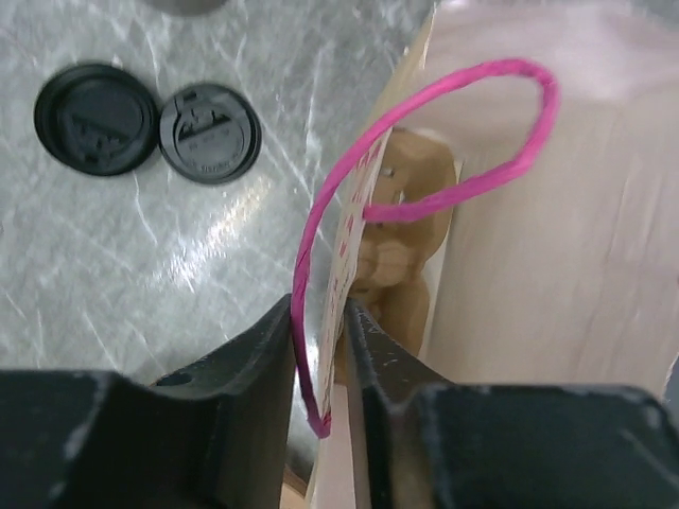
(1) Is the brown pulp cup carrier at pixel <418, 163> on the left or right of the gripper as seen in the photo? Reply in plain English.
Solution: Horizontally, the brown pulp cup carrier at pixel <418, 163> is offset from the gripper to the right.
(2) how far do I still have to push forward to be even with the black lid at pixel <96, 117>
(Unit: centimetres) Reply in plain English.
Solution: In the pointing direction, the distance still to close between the jaws and the black lid at pixel <96, 117> is 22.7 centimetres.
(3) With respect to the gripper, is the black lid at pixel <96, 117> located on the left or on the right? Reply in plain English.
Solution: The black lid at pixel <96, 117> lies to the gripper's left.
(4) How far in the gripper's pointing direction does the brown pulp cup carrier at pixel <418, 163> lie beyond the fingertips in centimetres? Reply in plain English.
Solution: Along the gripper's pointing direction, the brown pulp cup carrier at pixel <418, 163> lies ahead of the fingertips by 19.5 centimetres.
